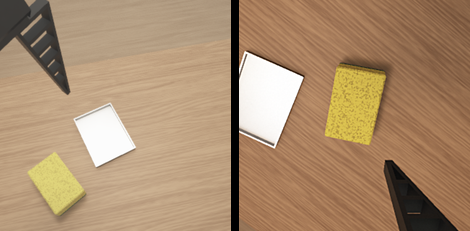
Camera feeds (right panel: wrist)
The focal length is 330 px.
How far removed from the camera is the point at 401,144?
1.649 ft

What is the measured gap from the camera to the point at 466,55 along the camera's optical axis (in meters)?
0.460

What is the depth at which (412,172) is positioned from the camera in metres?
0.515

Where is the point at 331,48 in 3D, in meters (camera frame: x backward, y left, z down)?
(-0.466, 0.034, -0.095)

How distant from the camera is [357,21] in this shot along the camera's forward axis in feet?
1.489

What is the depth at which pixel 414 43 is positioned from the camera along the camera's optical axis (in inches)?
18.07

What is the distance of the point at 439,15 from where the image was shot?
447 millimetres

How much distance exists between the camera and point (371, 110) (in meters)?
0.451

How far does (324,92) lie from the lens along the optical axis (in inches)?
19.09

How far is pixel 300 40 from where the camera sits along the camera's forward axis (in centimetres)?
46.5

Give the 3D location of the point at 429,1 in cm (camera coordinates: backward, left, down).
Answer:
(-44.3, -9.5, -14.8)
